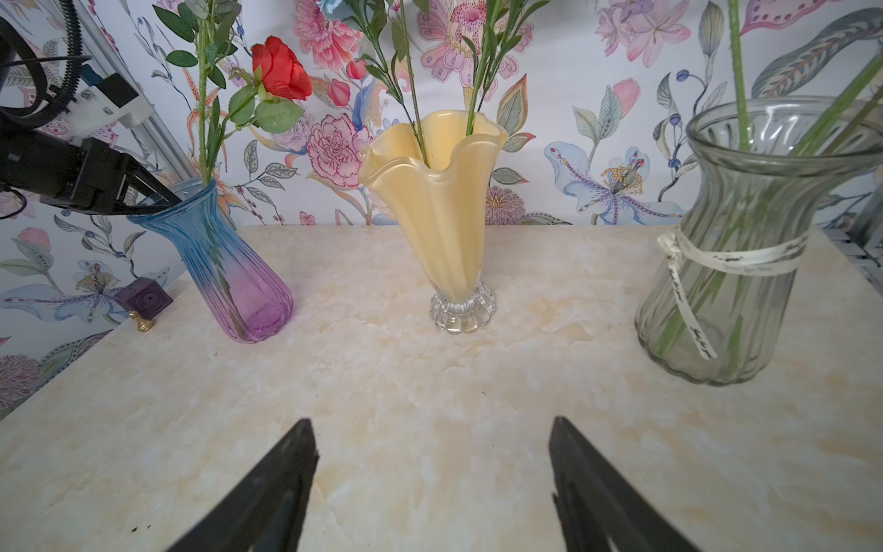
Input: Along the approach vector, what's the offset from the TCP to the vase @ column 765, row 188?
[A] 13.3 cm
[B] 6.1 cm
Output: A
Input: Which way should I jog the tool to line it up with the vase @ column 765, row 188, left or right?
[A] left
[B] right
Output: B
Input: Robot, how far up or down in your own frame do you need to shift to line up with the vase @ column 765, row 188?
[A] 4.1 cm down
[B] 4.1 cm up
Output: B
